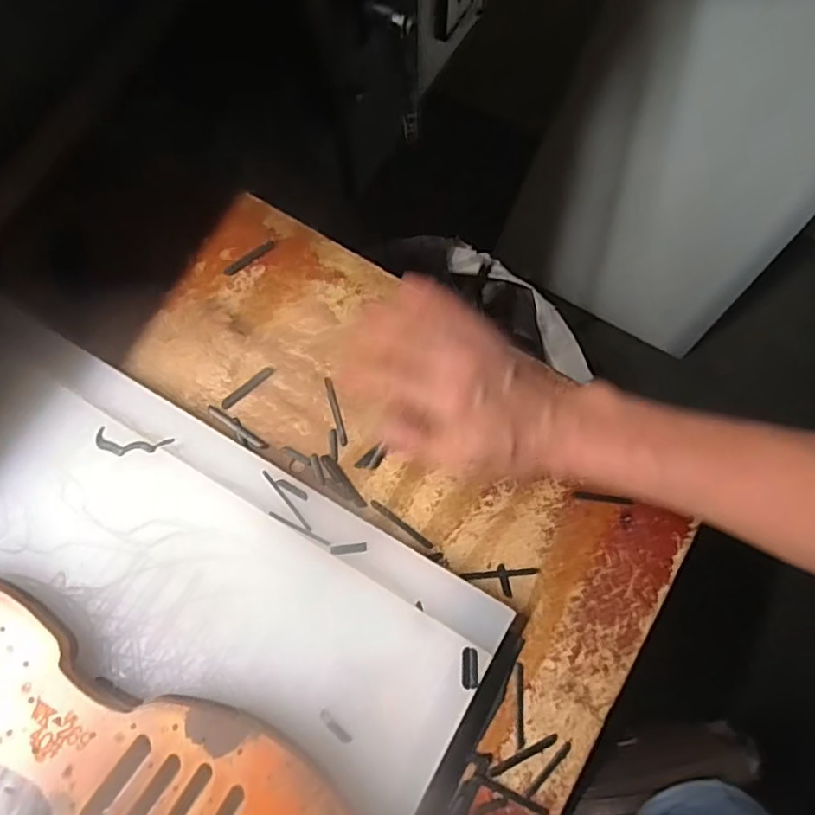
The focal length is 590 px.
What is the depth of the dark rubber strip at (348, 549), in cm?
36.4
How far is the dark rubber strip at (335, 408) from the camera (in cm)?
41.2
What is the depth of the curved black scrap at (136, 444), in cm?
36.8
